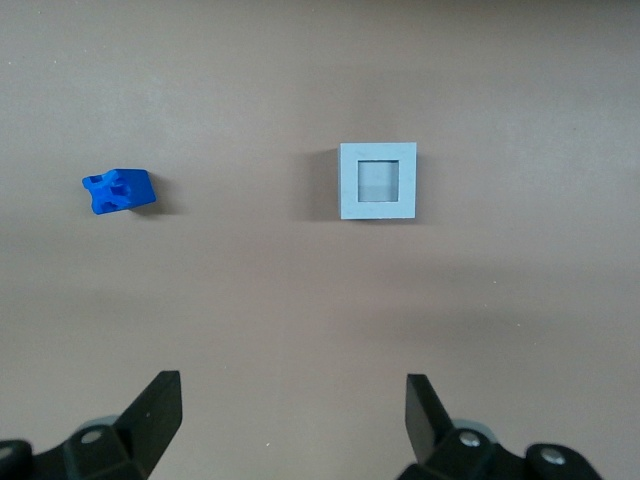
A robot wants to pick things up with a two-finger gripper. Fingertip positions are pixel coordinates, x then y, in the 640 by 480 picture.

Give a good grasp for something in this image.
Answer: [[100, 158], [137, 222]]

